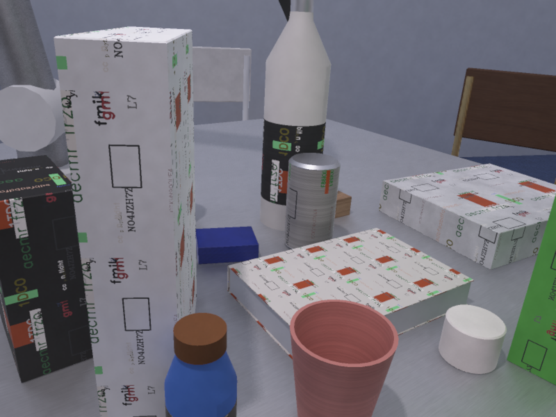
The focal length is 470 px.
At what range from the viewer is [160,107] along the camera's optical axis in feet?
0.796

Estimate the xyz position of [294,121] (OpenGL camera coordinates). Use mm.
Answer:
(22, 116, -617)

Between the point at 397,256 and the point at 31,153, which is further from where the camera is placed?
the point at 31,153

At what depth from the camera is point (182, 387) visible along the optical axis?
25.8cm

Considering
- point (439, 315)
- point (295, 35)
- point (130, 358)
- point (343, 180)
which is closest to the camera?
point (130, 358)

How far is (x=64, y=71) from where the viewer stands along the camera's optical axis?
0.759ft

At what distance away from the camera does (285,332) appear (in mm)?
431

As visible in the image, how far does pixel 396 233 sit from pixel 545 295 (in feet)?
0.985

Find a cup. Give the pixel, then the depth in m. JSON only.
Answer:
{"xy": [340, 343], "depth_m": 0.371}

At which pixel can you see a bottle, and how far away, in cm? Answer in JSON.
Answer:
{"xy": [201, 370], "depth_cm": 25.6}

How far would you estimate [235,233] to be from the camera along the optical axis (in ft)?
1.992

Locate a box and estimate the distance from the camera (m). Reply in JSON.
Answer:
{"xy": [41, 269], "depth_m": 0.359}

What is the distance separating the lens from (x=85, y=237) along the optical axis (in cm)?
26.6

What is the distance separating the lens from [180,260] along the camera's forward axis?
0.312 meters

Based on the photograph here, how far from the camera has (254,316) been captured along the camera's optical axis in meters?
0.480

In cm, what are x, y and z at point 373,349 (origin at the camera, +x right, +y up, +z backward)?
(7.3, -10.7, -35.5)

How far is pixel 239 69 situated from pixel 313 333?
1952 millimetres

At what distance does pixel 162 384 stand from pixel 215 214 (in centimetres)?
42.5

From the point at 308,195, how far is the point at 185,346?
1.160 ft

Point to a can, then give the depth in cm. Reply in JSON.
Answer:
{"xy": [311, 199], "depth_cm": 58.2}

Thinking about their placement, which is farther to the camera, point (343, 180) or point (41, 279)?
point (343, 180)
